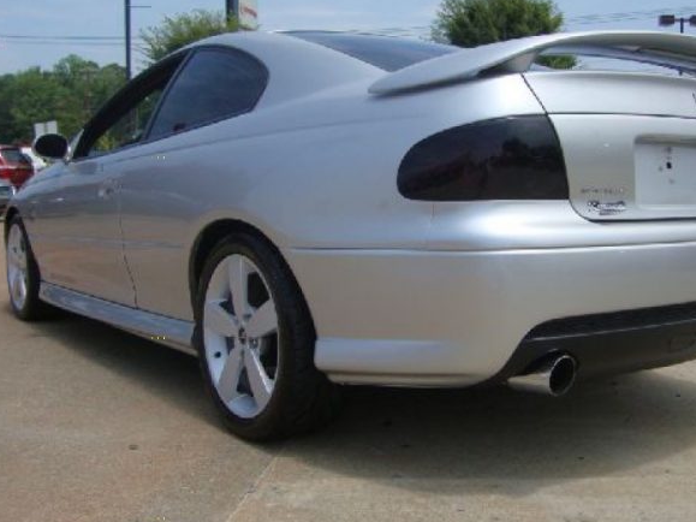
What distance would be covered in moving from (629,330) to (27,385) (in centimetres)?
287

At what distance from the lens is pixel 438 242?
2.44 meters

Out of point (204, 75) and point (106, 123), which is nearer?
point (204, 75)

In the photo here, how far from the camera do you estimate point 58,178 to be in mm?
4897

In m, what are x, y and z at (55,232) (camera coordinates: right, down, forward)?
(-1.67, -0.16, 4.88)

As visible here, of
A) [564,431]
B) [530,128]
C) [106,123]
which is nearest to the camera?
[530,128]

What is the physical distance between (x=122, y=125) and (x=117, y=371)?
1.33 metres

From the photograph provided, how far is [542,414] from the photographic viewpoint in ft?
11.2

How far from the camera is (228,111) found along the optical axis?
3452 mm

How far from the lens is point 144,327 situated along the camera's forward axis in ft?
12.8

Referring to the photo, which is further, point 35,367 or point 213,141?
point 35,367

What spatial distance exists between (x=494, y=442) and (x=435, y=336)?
783 mm

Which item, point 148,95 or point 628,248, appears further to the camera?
point 148,95

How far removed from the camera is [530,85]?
2526 mm

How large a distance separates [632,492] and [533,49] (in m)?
1.42

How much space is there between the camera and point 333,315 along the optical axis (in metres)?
2.75

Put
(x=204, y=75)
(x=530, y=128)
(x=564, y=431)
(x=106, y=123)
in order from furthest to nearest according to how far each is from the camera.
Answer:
(x=106, y=123), (x=204, y=75), (x=564, y=431), (x=530, y=128)

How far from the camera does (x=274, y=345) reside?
3099 mm

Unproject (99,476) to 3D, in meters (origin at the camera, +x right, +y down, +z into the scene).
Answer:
(-0.84, 0.73, 2.85)

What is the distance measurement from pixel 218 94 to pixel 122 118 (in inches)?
47.9

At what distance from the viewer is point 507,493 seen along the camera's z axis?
261 centimetres

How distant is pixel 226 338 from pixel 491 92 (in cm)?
146

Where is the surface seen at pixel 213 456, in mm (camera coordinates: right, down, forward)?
(-483, 703, 3023)
